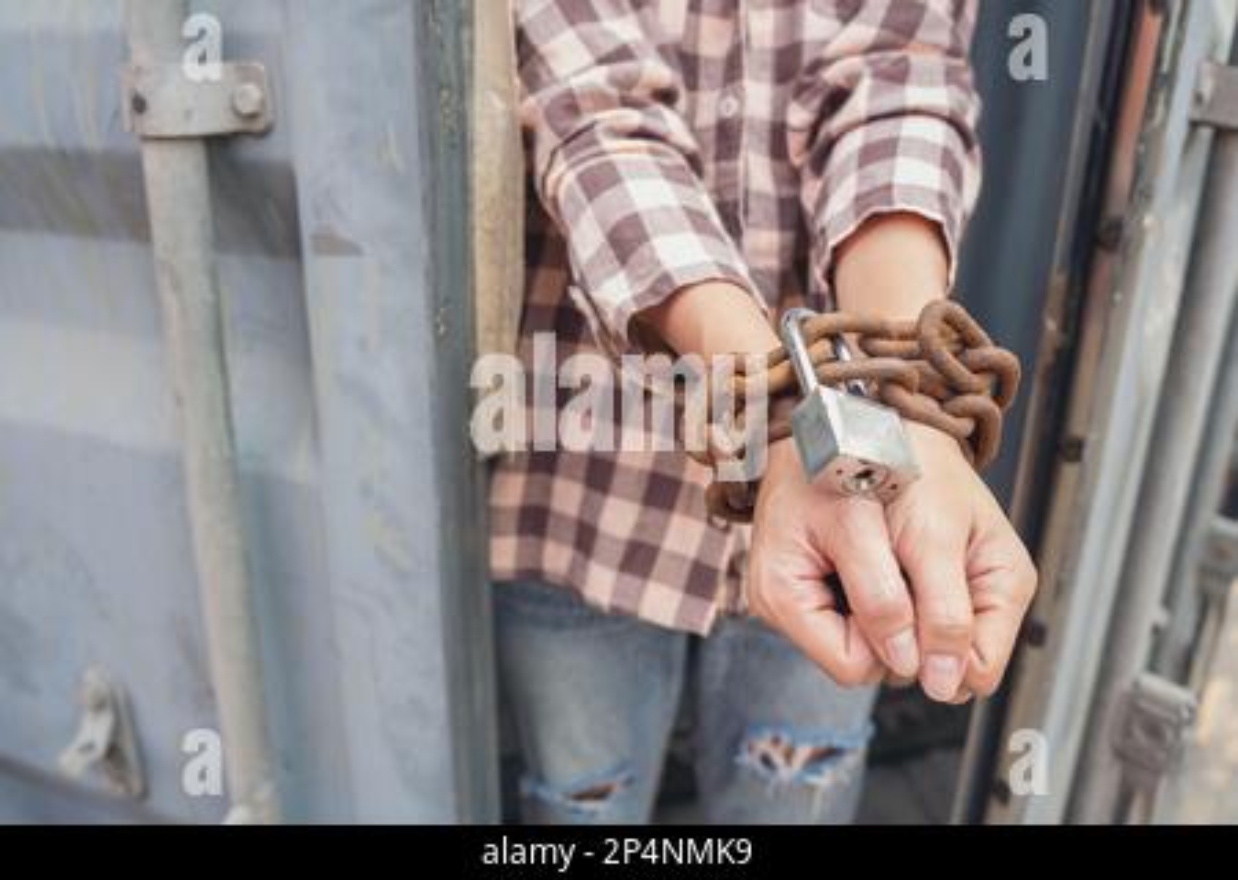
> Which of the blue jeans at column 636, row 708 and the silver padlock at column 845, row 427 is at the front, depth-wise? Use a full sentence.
Of the blue jeans at column 636, row 708 and the silver padlock at column 845, row 427, the lower depth value goes to the silver padlock.
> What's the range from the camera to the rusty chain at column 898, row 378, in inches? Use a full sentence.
The rusty chain at column 898, row 378 sits 28.2 in from the camera.
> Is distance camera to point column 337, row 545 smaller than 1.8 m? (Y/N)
Y.
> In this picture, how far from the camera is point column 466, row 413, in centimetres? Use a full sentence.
The distance between the lens and point column 466, row 413 is 96.7 cm.
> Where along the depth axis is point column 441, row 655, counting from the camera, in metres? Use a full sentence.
The range from the camera to point column 441, row 655 is 0.989 m.
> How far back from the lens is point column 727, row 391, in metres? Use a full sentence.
Point column 727, row 391 has a depth from the camera of 0.765 m.
